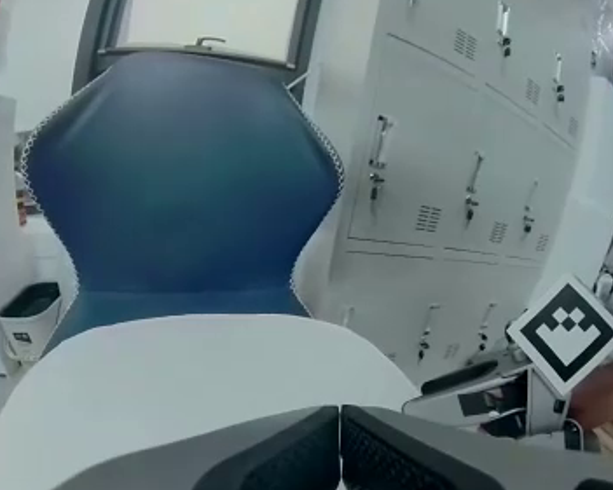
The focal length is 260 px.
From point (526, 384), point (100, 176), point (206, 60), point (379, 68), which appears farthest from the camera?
point (379, 68)

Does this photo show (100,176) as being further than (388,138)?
No

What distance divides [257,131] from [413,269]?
1.657ft

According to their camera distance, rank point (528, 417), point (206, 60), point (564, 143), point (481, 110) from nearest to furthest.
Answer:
point (528, 417) → point (206, 60) → point (481, 110) → point (564, 143)

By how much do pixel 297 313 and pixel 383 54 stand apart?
55.2 centimetres

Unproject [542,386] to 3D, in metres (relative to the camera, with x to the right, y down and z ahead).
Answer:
(0.167, 0.098, 0.127)

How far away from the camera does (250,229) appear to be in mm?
433

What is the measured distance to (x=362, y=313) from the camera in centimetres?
67.1

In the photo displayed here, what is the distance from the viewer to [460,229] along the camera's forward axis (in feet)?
2.187

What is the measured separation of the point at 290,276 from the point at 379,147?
1.101 feet

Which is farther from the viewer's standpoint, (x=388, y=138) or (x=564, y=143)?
(x=564, y=143)

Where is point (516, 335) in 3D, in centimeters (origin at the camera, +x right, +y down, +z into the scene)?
(15.5, 6.5, 15.2)

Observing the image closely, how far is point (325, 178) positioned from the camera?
431mm

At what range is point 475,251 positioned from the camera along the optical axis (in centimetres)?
70.7

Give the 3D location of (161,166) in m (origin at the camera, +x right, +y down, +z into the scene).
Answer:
(-0.215, -0.119, 0.373)

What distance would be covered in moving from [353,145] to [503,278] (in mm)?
720

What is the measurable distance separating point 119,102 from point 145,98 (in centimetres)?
4.0

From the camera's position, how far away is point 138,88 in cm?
35.7

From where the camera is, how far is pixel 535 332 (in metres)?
0.143

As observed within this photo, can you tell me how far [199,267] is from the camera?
1.395 ft

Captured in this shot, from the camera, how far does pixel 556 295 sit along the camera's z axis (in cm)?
14.4

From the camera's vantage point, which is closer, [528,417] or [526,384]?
[528,417]

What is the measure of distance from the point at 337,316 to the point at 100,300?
1.687ft
